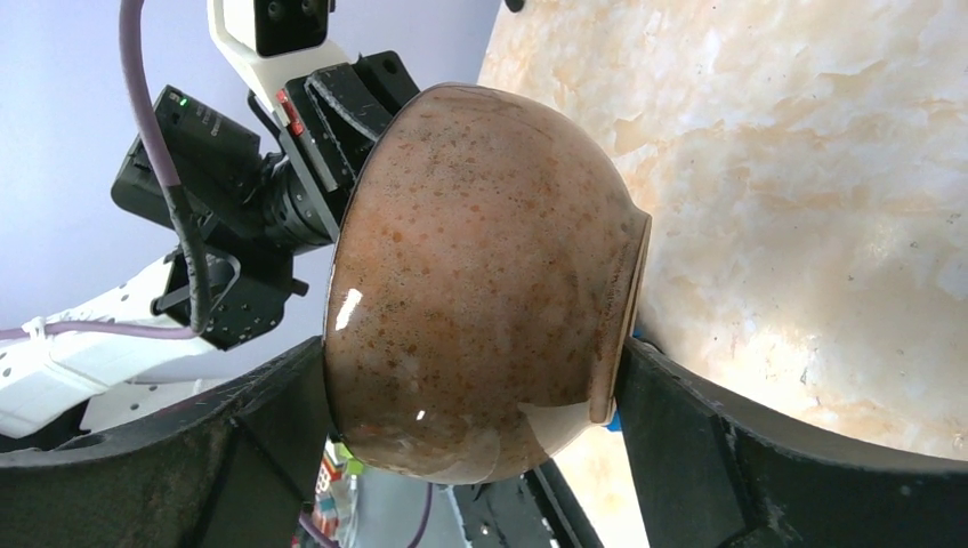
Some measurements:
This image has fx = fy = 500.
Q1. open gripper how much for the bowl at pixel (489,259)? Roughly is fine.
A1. 7 centimeters.

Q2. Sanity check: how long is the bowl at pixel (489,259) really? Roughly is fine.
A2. 10 centimeters.

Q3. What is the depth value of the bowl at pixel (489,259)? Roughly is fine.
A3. 11 centimeters.

